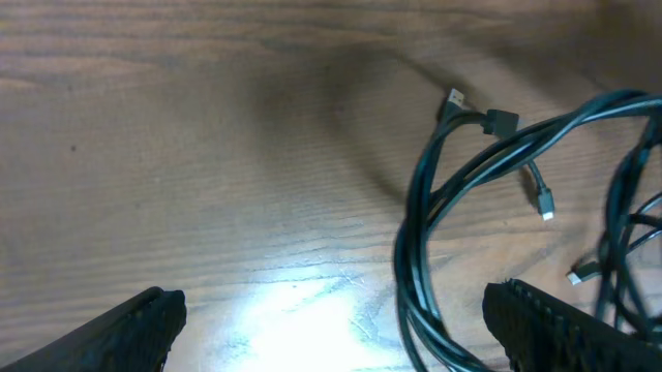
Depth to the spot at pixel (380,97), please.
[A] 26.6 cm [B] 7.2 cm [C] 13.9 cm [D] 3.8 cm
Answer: A
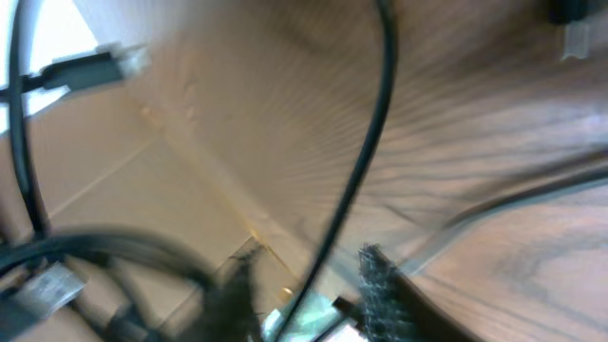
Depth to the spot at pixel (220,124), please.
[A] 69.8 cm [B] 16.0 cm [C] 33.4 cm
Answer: C
